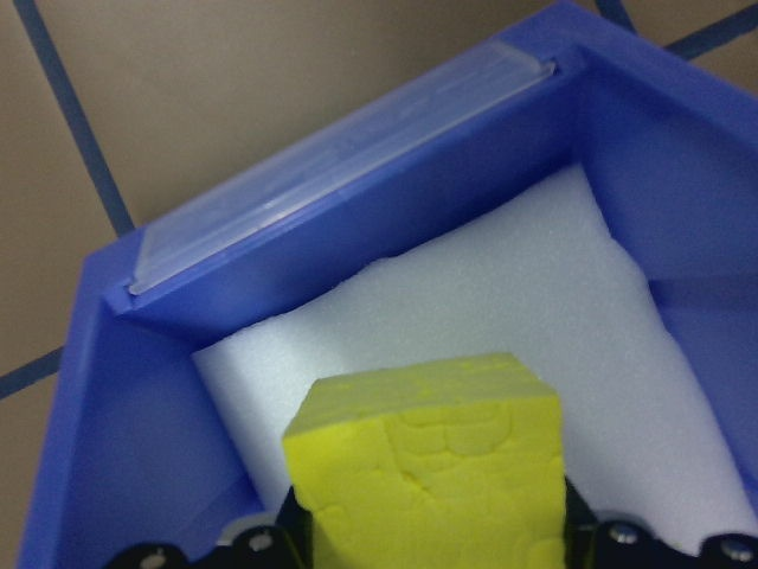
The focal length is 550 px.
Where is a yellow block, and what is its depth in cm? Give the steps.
Pixel: (431, 461)
Edges: (286, 461), (563, 461)
Span in the image = 563 − 286 = 277 px
True span ≈ 6.3 cm
Depth = focal length × true span ÷ span in the image = 550 × 6.3 ÷ 277 = 12.5 cm
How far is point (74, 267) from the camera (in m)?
0.28
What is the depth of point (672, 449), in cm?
21.0
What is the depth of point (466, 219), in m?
0.24
